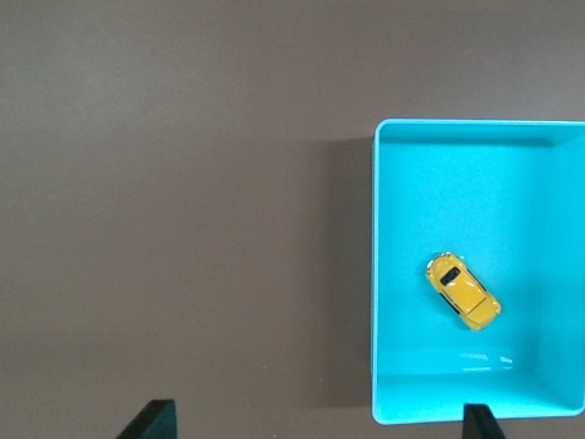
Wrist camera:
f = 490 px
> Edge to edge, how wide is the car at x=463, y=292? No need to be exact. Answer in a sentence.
The real width of the car at x=463, y=292 is roughly 4 centimetres.
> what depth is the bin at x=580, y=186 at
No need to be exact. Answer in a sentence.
The camera is separated from the bin at x=580, y=186 by 54 centimetres.
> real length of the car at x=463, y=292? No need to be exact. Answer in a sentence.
The longest measurement of the car at x=463, y=292 is around 10 centimetres.
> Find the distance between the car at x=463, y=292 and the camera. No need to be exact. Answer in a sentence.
Measured from the camera, the car at x=463, y=292 is 58 centimetres away.
